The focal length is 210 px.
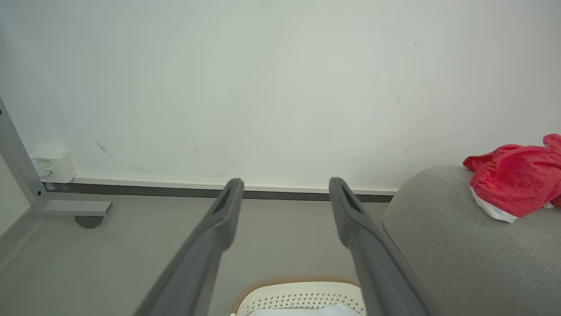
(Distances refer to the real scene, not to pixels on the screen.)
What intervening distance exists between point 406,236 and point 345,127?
377 millimetres

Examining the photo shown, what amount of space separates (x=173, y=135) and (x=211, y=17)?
34.4cm

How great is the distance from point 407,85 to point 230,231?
30.58 inches

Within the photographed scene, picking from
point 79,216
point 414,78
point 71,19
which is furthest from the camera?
point 414,78

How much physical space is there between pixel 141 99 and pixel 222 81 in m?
0.23

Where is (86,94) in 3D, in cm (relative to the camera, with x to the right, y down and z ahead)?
(-52.3, -20.0, 55.3)

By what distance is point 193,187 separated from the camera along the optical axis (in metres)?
0.75

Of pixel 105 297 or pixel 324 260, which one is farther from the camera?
pixel 324 260

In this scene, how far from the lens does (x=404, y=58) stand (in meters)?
0.62

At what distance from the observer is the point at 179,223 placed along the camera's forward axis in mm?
684

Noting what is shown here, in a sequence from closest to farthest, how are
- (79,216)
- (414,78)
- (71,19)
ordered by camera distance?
(71,19) < (79,216) < (414,78)

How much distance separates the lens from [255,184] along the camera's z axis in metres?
0.80

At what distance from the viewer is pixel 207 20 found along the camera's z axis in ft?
1.66

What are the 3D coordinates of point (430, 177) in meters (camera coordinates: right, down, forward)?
(0.399, 0.024, 0.561)

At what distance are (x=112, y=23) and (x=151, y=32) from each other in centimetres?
8.8

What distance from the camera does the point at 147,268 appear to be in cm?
54.8

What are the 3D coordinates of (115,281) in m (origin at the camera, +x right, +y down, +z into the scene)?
(-0.404, 0.279, 0.508)

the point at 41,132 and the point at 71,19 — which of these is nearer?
the point at 71,19

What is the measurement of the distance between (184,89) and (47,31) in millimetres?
328

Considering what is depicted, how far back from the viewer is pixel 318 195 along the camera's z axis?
2.868ft

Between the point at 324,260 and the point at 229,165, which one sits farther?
the point at 229,165

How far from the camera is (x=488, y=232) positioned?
1.335 ft

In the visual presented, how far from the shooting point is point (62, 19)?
0.46m
